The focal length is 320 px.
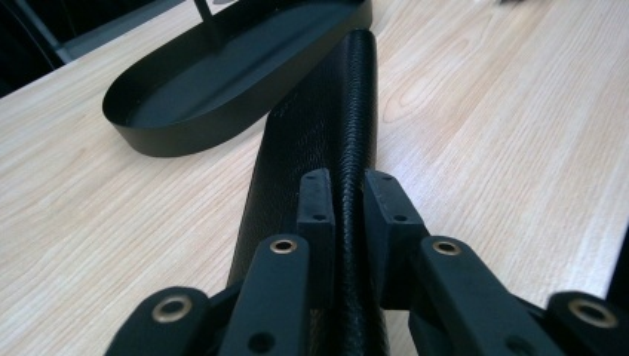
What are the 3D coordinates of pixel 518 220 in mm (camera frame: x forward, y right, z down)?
(163, 105, 22)

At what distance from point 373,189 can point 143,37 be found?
1.599 ft

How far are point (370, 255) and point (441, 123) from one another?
0.158m

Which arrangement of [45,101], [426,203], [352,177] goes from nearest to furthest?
[352,177], [426,203], [45,101]

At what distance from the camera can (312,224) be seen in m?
0.078

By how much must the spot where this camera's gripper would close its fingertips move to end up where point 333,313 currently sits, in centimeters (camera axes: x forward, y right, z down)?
(-2.8, -0.5, 2.9)

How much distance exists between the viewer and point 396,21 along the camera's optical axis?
13.05 inches

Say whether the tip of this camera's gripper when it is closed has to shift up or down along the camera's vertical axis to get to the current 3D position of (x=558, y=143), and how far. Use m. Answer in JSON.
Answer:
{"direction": "up", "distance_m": 0.027}

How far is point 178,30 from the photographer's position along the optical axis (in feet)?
1.457

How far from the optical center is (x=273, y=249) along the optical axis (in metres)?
0.071

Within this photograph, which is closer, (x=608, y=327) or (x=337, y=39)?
(x=608, y=327)

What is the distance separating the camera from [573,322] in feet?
0.172

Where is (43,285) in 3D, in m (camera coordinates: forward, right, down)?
(0.196, -0.166, 0.066)

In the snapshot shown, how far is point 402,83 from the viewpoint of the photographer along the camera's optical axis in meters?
0.258

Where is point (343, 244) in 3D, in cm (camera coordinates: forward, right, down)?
(9.6, 0.9, 2.0)

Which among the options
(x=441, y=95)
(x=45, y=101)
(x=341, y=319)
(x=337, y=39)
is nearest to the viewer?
(x=341, y=319)

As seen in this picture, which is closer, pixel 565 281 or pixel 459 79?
pixel 565 281

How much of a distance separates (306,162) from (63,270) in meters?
0.172

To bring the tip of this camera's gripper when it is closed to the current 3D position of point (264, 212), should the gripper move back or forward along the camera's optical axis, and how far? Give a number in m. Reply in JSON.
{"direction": "forward", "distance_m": 0.052}

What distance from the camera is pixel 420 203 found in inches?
7.13

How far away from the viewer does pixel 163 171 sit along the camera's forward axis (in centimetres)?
24.6

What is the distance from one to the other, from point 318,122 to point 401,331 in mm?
109

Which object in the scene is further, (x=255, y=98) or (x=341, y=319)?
(x=255, y=98)

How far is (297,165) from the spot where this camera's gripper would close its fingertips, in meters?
0.061

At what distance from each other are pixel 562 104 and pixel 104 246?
1.028 feet

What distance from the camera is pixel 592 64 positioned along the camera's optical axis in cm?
22.8

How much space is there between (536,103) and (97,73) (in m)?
0.467
